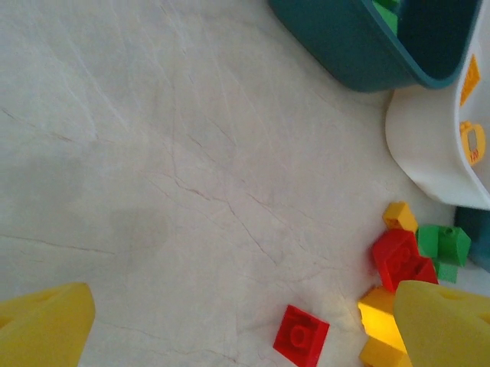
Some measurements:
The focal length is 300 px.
If I wanted my jaws lined up with the white container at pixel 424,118, how far would I slide sideways? (Unit: centimeters) 14.3 centimetres right.
For the fingers to point straight at the red lego at pixel 302,334, how much horizontal and vertical travel is needed? (Unit: centimeters) 4.0 centimetres right; 10.6 centimetres down.
For alignment with the green brick at pixel 427,233, what lateral step should the arm take? (Unit: centimeters) 18.3 centimetres right.
how far do I still have to push forward to be even with the white container
(Unit: centimeters) About 16.4 centimetres.
Along the approach direction, how far must the gripper still advance to reach the red lego at pixel 302,334? (Unit: centimeters) About 6.8 centimetres.
The green lego at pixel 455,242 right of the gripper? Yes.
